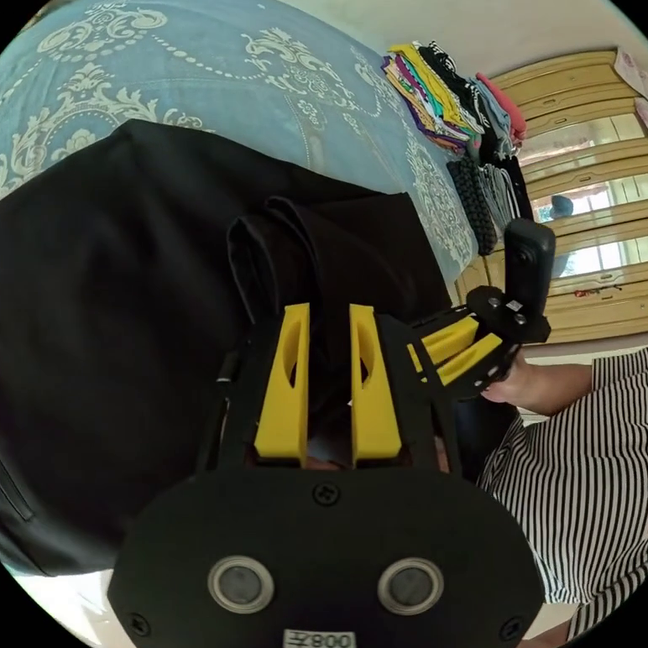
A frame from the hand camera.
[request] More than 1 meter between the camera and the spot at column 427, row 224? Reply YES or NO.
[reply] NO
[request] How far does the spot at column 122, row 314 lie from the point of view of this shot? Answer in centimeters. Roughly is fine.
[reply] That's 17 centimeters.
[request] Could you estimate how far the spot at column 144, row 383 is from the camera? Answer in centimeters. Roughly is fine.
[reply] I'd estimate 17 centimeters.
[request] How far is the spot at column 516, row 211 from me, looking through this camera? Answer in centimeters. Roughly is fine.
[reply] I'd estimate 110 centimeters.
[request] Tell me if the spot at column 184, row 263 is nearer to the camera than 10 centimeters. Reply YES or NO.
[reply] NO
